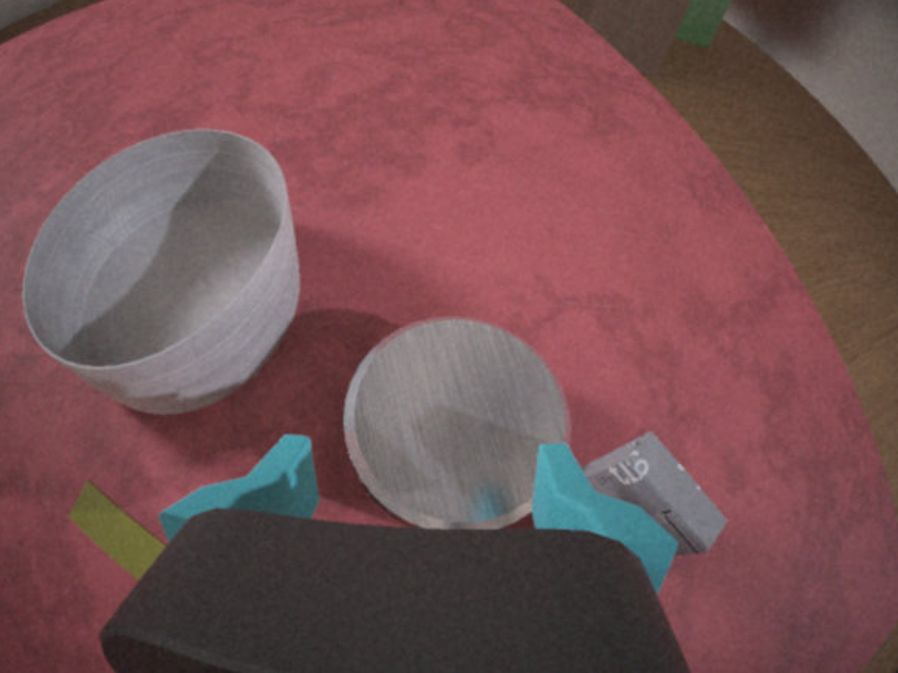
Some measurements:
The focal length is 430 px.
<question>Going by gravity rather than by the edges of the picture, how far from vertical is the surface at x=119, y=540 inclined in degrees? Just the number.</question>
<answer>90</answer>
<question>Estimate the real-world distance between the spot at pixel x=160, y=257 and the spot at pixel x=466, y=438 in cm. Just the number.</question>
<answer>19.0</answer>
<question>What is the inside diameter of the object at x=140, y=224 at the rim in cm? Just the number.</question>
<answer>13.2</answer>
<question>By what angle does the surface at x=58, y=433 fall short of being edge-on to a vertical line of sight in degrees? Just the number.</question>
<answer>90</answer>
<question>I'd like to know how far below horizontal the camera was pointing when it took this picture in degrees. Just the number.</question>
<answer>61</answer>
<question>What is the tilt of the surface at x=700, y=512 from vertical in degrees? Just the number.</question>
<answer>90</answer>
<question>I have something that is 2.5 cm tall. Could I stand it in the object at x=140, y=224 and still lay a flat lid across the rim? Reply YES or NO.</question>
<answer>YES.</answer>
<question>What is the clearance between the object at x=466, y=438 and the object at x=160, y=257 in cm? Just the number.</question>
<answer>4.4</answer>
